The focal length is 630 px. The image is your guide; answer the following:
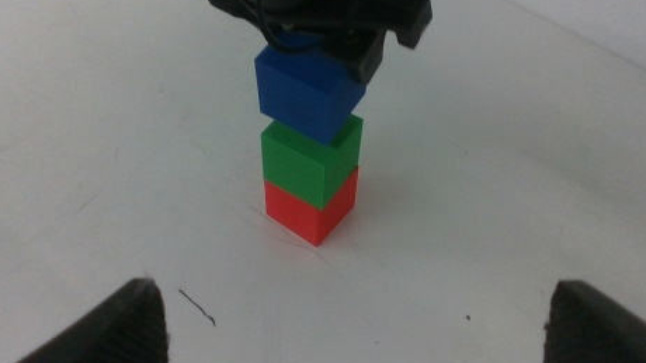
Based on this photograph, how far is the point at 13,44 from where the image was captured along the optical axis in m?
0.596

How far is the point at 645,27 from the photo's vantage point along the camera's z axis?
2.000 ft

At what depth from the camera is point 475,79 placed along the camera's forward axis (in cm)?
60.8

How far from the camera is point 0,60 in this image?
581 millimetres

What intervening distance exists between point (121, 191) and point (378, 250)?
20.6cm

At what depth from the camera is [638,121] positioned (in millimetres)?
586

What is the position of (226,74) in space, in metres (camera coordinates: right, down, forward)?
(-0.090, -0.100, 0.587)

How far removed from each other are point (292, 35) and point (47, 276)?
0.255 meters

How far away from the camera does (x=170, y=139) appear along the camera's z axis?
535 mm

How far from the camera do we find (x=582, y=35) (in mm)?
659

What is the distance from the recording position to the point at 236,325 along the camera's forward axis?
0.436 meters

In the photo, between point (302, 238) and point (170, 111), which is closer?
point (302, 238)

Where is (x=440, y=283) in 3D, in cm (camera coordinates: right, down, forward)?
(8.5, 7.4, 46.6)

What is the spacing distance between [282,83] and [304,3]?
0.289 ft

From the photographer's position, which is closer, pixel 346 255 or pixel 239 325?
pixel 239 325

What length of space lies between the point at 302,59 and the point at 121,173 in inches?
8.55

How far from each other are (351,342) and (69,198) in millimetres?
244

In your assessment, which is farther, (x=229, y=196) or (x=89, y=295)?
(x=229, y=196)

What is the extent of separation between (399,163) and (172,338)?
0.231 meters

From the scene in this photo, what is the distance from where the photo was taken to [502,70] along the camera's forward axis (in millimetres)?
617

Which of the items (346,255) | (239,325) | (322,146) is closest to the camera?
(322,146)

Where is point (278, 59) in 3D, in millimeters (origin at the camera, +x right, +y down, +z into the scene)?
(-26, -71, 368)

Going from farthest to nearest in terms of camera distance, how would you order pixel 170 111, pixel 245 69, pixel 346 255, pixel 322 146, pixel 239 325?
1. pixel 245 69
2. pixel 170 111
3. pixel 346 255
4. pixel 239 325
5. pixel 322 146
